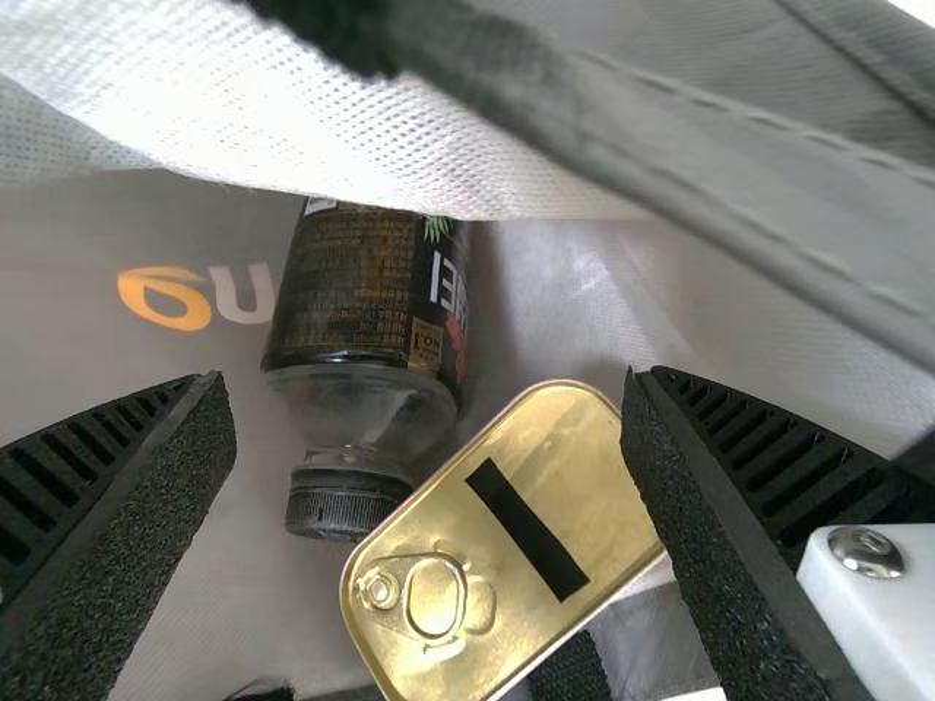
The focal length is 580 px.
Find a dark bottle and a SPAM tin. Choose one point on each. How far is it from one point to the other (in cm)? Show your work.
Dark bottle: pixel (365, 336), depth ~ 17.9 cm
SPAM tin: pixel (533, 511), depth ~ 17.0 cm
Offset in the image plane ~ 7.3 cm
Depth offset = 17.9 - 17.0 = 0.9 cm
Straight-line distance = sqrt(offset in the image plane**2 + depth offset**2) = sqrt(7.3**2 + 0.9**2) = 7.4 cm
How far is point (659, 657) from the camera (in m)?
0.194
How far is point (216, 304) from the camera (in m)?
0.243
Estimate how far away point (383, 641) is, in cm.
15.9
